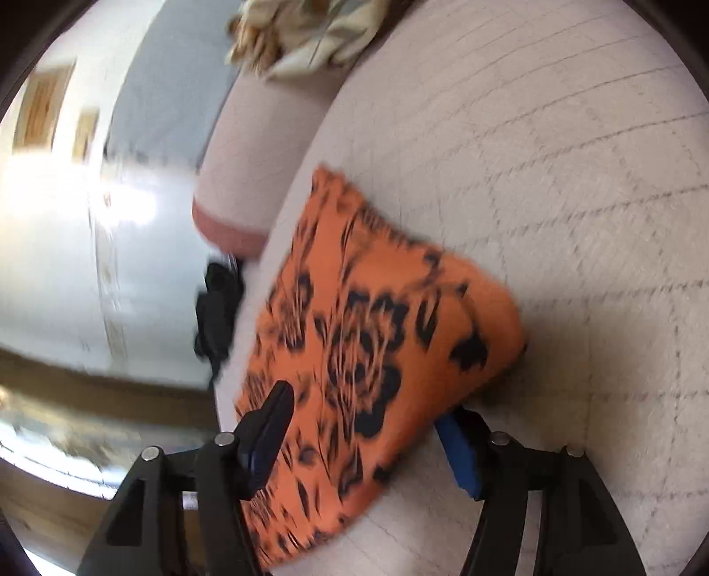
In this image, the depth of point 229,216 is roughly 529 millimeters.
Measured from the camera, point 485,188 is 94 millimeters away.
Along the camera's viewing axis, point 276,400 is 96 millimeters out.
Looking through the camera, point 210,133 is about 499 millimeters away.
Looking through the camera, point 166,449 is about 808 millimeters away.
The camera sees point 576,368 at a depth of 61 millimeters.
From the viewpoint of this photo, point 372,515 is 127 millimeters away.
